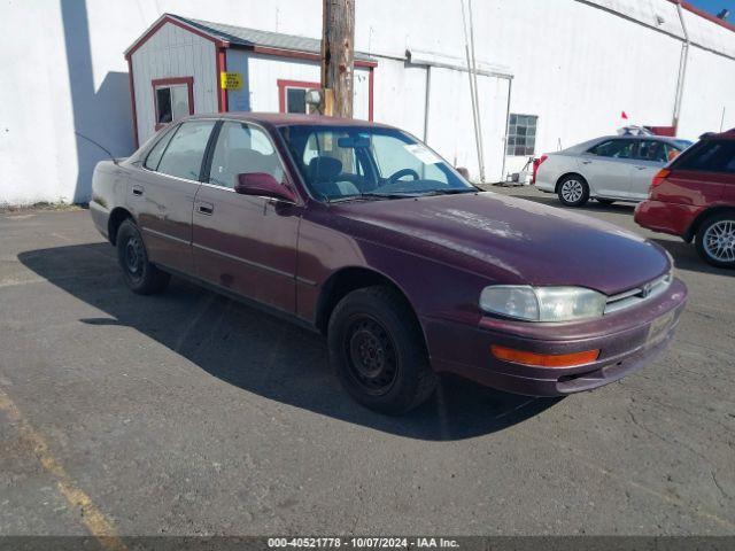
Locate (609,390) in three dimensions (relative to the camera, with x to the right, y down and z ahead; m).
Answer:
(1.51, 0.72, 3.58)

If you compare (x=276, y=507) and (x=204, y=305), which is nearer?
(x=276, y=507)

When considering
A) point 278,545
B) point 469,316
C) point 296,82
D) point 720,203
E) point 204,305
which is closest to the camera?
point 278,545

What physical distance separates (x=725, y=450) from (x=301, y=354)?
8.50 ft

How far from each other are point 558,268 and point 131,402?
2.45 meters

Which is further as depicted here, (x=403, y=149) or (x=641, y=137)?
(x=641, y=137)

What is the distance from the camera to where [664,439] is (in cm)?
303

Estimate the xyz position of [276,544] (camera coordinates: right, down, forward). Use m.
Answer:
(-0.35, 1.04, 2.21)

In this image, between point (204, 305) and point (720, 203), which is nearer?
point (204, 305)

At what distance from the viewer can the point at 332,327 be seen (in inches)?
130

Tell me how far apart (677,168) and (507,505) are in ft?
19.4

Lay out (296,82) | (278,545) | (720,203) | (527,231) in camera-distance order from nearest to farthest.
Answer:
(278,545), (527,231), (720,203), (296,82)

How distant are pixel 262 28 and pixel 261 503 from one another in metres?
11.0

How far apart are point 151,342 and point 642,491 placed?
3.27 meters

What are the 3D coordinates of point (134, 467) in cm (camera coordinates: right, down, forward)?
(-108, 90, 266)

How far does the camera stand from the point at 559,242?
9.91 ft

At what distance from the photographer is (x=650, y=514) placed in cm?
244

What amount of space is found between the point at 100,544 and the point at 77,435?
89 cm

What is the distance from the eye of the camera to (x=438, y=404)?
337cm

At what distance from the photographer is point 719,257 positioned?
267 inches

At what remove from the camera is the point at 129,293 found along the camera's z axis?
5.33 m

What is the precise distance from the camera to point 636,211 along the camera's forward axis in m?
7.23

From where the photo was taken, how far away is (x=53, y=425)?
9.84ft
